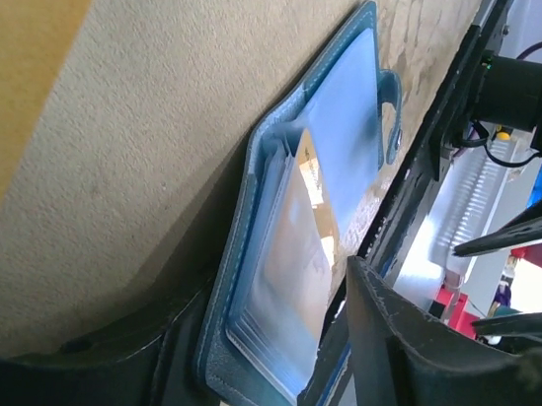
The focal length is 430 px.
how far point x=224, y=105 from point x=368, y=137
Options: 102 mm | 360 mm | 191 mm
102 mm

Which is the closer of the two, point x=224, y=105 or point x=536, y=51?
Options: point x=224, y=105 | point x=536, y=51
point x=224, y=105

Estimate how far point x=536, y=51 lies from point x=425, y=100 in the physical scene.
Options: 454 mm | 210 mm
454 mm

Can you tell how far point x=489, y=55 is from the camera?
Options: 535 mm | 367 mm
367 mm

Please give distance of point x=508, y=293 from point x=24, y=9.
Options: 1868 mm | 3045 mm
3045 mm

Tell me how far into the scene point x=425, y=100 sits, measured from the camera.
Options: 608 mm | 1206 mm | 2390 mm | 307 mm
307 mm

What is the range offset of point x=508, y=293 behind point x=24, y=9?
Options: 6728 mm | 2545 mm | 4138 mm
2545 mm

